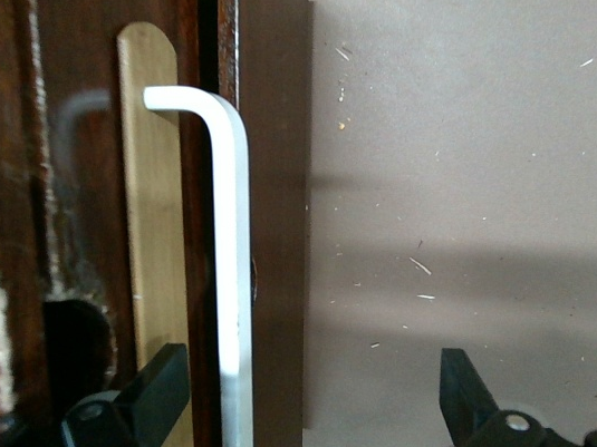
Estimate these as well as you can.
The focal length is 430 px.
range to the point at (345, 308): 30.1 centimetres
camera-to-point at (437, 244) distance: 27.5 centimetres
spatial distance the point at (484, 407) to the point at (437, 244): 17.3 centimetres
real distance the point at (51, 205) to the point at (200, 132): 6.9 centimetres
the point at (406, 439) vs the point at (484, 407) nearer camera: the point at (484, 407)
the point at (291, 258) depth estimate: 26.8 centimetres
the point at (51, 205) observed depth: 11.5 centimetres
distance camera to the point at (200, 132): 17.1 centimetres
